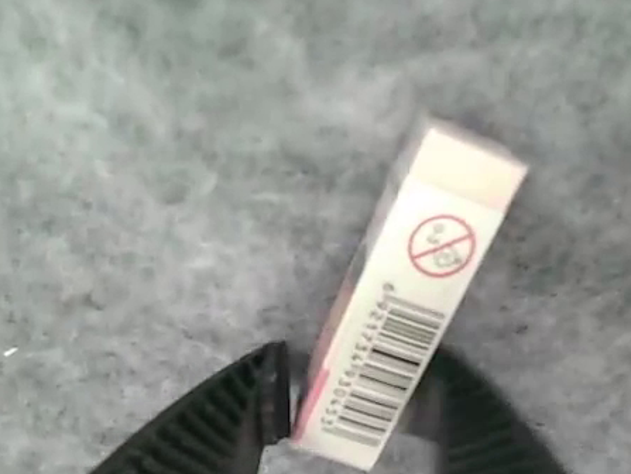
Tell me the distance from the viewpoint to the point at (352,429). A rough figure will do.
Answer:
11 centimetres.
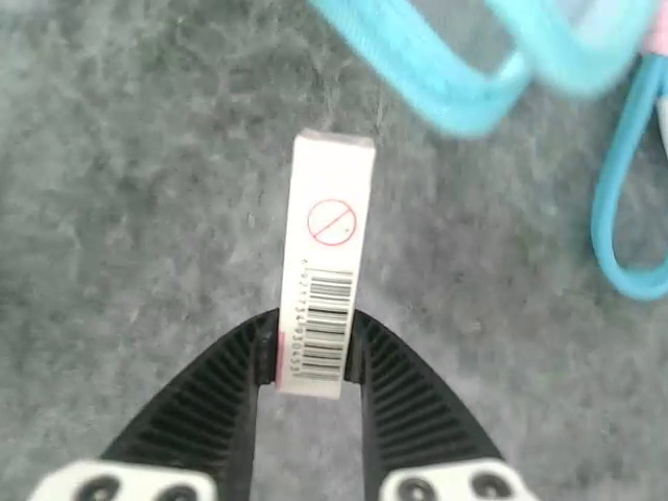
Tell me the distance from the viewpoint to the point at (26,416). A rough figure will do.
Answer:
20 centimetres.
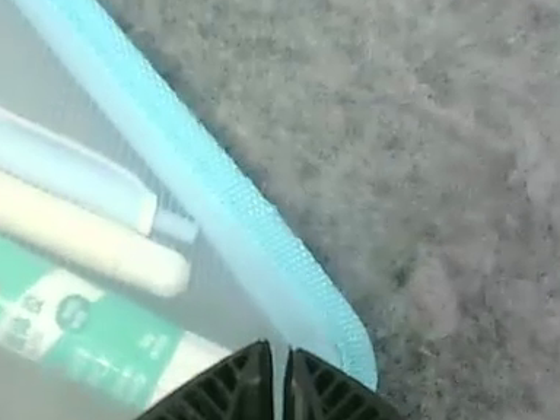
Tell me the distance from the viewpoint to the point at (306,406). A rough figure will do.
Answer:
11 centimetres.
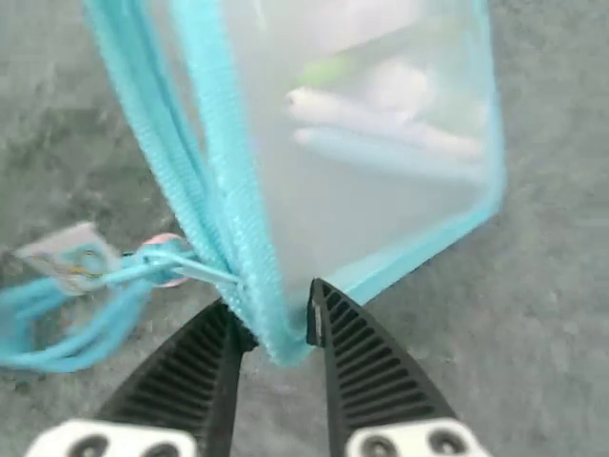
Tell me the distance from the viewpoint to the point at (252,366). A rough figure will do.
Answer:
21 centimetres.
